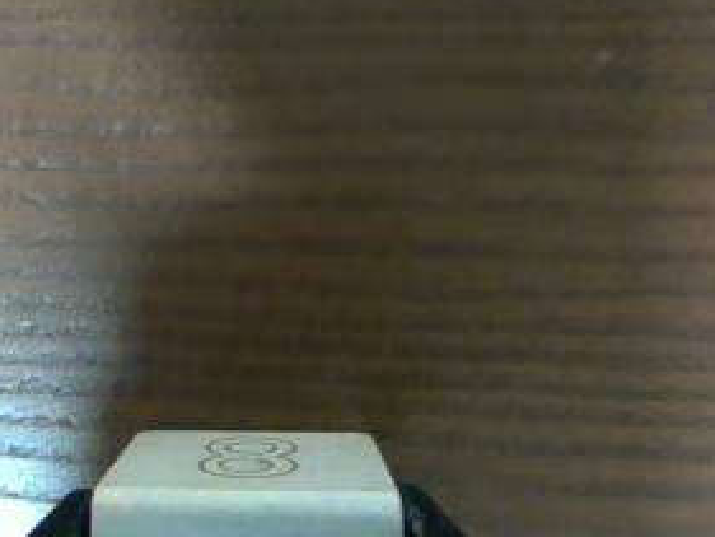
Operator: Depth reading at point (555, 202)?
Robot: ~4.4 in
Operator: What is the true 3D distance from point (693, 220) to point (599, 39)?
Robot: ~1.0 in
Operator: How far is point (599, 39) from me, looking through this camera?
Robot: ~4.4 in
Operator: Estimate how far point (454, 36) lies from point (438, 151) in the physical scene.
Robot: ~0.6 in
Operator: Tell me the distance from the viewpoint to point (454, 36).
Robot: ~4.3 in
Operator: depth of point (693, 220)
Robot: ~4.5 in
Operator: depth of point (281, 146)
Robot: ~4.3 in
